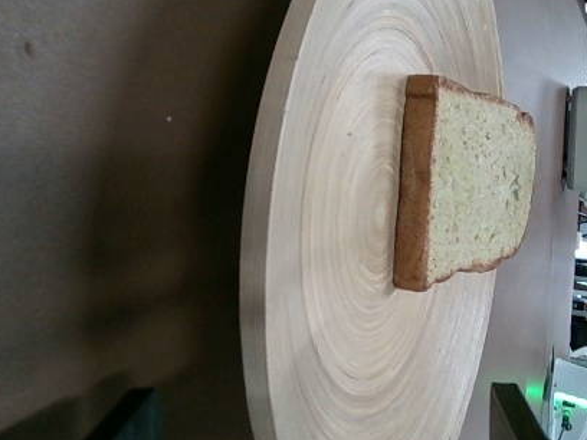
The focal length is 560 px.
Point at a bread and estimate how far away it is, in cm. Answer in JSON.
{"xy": [466, 187], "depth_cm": 32.9}
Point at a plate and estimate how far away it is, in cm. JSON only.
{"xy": [330, 309], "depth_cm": 23.7}
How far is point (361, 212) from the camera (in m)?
0.267
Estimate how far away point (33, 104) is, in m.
0.125
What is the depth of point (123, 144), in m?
0.151
